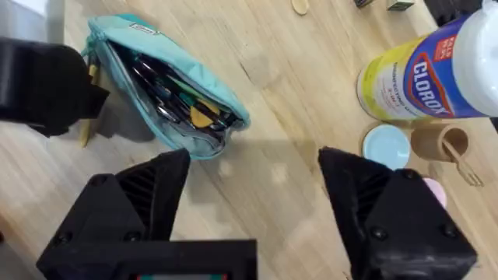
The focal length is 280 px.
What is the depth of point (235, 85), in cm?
43.0
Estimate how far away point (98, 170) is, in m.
0.407
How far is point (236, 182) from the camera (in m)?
0.433
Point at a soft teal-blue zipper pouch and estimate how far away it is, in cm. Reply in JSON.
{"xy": [168, 85], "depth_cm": 38.0}
